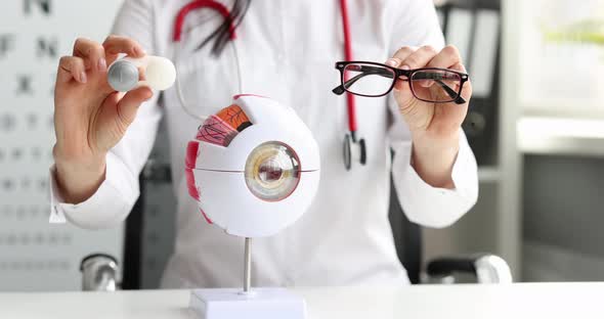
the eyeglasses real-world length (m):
0.13
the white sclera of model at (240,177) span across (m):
0.13
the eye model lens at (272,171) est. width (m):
0.06
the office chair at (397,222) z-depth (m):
1.78
